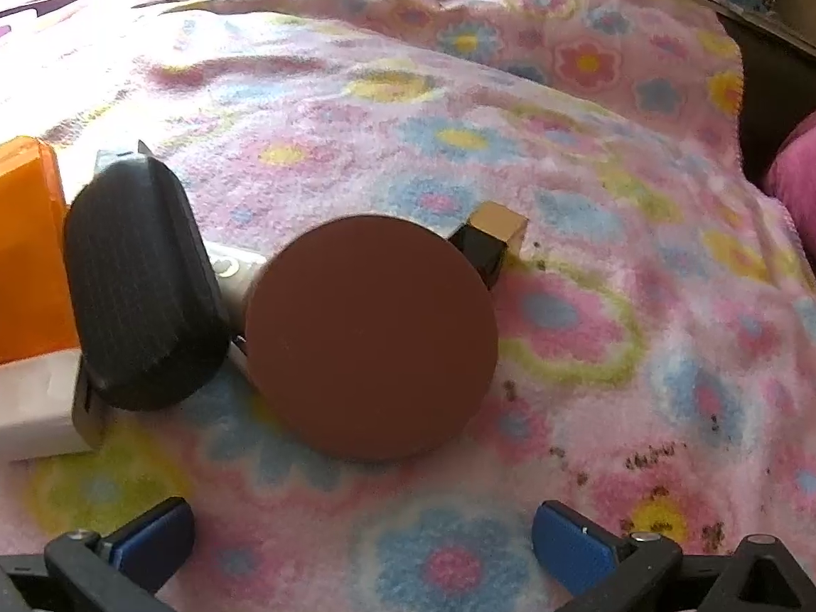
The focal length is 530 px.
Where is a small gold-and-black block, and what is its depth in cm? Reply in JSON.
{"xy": [488, 237], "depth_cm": 18.4}
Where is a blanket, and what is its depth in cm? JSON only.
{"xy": [605, 205], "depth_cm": 23.9}
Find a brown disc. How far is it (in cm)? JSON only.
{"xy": [371, 336], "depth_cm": 14.5}
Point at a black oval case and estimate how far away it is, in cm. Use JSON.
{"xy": [140, 286], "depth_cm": 14.0}
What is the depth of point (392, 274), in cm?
14.8
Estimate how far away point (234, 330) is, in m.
0.151
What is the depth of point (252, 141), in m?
0.256
